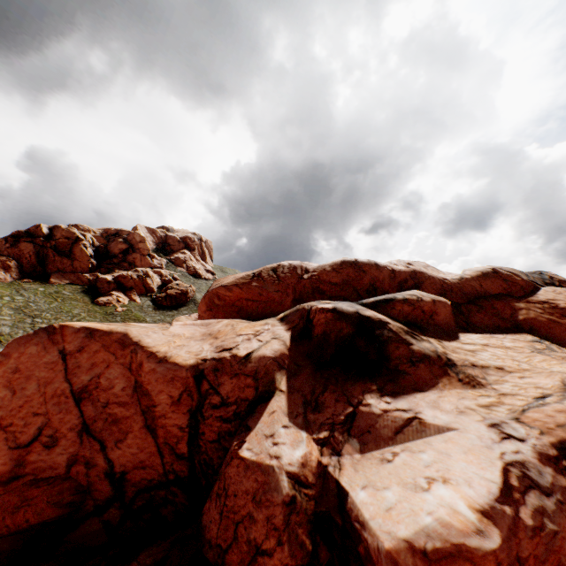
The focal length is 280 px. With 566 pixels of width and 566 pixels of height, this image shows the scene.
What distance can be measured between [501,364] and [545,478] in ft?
24.0

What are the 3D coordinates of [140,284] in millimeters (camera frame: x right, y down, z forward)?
(-30896, 287, 61219)

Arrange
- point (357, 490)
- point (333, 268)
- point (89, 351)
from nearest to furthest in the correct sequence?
1. point (357, 490)
2. point (89, 351)
3. point (333, 268)

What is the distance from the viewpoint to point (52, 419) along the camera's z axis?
15477 mm

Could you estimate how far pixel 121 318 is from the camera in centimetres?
5091

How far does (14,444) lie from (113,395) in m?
5.11

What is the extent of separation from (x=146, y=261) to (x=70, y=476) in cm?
6297

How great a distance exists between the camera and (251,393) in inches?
586

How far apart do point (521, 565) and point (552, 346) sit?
53.3ft

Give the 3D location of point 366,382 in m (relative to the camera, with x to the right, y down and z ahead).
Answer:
(4.43, 5.28, 15.01)

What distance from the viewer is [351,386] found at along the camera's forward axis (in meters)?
15.0

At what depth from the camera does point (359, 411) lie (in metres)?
13.5

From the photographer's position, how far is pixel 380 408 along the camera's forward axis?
525 inches

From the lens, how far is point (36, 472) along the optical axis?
14.8m

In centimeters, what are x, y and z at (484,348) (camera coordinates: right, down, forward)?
(1215, 393, 1709)

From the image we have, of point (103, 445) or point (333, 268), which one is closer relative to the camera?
point (103, 445)

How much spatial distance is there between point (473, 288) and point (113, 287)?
6093 centimetres

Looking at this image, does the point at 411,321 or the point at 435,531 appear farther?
the point at 411,321

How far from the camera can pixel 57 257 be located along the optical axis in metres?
55.8

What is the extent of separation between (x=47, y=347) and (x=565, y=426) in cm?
2500

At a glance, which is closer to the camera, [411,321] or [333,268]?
[411,321]

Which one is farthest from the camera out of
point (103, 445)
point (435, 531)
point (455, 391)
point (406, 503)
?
point (103, 445)

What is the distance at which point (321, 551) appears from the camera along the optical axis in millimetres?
9672
